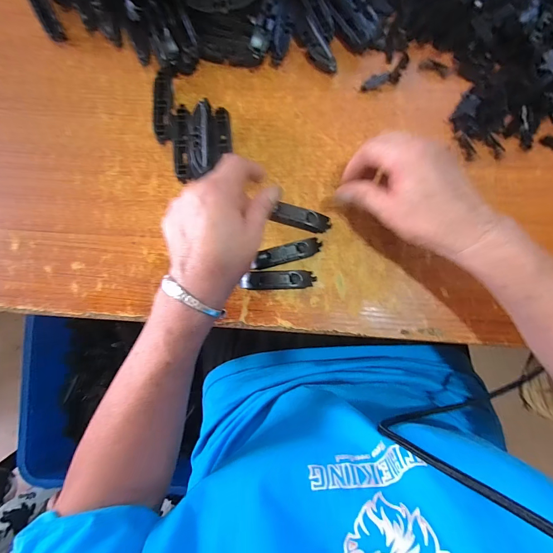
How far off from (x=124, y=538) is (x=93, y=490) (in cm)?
4.8

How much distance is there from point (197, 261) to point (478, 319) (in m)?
0.28

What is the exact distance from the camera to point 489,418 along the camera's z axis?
0.41 meters

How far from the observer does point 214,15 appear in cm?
34.6

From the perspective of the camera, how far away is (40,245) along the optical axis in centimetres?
35.8

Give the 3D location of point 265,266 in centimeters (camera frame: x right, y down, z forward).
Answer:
(-1.2, -1.0, 33.2)

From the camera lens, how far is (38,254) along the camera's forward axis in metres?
0.36

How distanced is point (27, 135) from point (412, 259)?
448mm

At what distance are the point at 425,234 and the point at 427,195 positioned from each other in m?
0.03

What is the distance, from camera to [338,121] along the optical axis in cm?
35.7

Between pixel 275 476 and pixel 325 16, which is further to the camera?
pixel 325 16

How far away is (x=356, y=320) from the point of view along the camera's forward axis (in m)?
0.34

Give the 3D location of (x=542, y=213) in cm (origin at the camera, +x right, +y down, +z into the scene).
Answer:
(27.7, -6.6, 34.1)

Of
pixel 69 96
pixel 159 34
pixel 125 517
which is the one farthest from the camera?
pixel 69 96

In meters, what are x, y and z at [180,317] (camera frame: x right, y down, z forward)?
(-0.073, 0.031, 0.249)

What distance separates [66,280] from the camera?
352 mm

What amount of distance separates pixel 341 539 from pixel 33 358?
0.68m

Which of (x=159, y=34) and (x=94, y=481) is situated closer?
(x=94, y=481)

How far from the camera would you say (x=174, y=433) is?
0.29 metres

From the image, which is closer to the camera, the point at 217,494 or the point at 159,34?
the point at 217,494

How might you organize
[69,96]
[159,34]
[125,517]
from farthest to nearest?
[69,96] > [159,34] > [125,517]

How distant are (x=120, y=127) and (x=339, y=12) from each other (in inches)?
10.54

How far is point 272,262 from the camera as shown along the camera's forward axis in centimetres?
33.0
